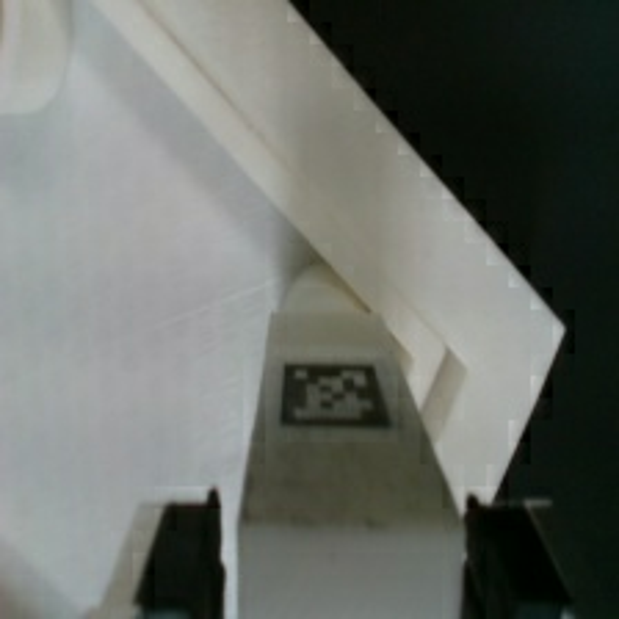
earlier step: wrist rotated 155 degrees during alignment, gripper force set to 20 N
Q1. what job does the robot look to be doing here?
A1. assembling white furniture-like parts

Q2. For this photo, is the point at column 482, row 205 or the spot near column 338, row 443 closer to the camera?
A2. Looks like the spot near column 338, row 443.

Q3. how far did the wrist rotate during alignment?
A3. 155 degrees

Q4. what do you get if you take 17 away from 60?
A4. 60 minus 17 is 43.

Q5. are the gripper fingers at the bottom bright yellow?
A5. no, they're black

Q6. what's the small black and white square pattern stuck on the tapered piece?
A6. a fiducial marker tag

